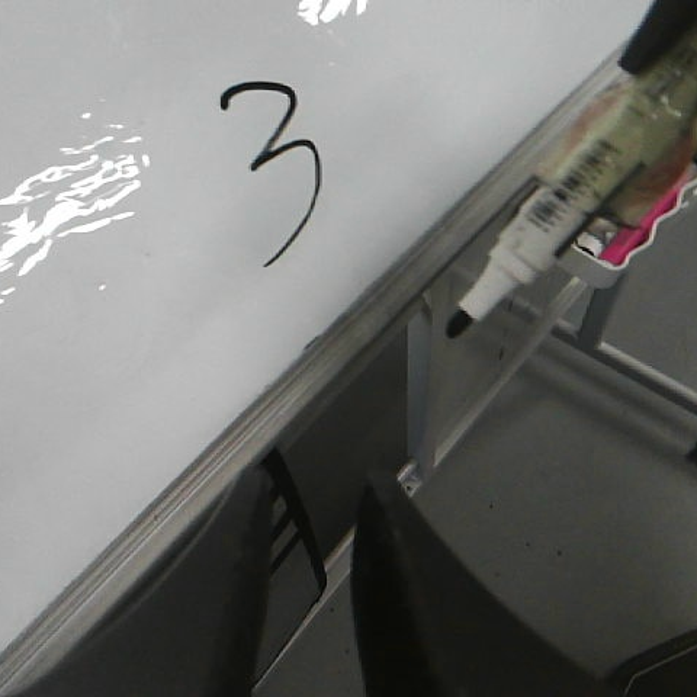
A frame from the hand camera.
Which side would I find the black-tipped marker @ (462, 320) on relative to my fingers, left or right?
right
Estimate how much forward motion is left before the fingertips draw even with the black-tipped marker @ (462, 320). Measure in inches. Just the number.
2.6
